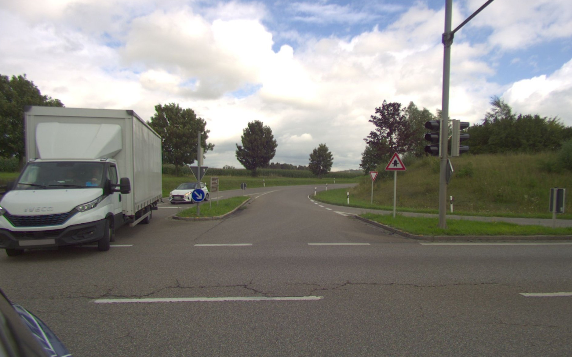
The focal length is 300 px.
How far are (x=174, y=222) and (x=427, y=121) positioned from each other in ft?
129

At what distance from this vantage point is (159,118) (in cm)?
4218

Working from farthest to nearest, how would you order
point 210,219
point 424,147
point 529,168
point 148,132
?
point 424,147 > point 529,168 > point 210,219 > point 148,132

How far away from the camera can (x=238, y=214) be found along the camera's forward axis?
1557 centimetres

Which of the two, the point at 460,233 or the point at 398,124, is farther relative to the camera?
the point at 398,124

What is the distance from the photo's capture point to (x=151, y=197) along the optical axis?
37.5 ft

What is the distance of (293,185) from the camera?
53.1 meters

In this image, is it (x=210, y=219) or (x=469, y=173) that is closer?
(x=210, y=219)

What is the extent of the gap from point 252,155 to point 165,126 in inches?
717

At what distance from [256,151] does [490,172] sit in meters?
39.4

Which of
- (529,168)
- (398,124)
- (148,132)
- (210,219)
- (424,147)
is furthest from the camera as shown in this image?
(424,147)

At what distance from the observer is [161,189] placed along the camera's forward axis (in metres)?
13.9

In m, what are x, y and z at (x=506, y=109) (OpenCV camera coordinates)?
(23.66, -7.18, 32.98)

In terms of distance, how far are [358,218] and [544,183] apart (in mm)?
15795

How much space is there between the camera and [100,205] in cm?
698

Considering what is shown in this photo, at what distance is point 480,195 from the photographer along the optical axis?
71.7 feet

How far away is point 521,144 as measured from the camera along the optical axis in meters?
30.6

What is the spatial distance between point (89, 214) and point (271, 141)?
53911 mm

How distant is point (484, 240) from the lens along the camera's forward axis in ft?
27.9

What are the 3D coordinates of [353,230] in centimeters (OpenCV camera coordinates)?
(227, 171, 1029)

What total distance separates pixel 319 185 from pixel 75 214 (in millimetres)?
51958

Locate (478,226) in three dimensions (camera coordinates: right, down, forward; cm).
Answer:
(588, 144, 940)
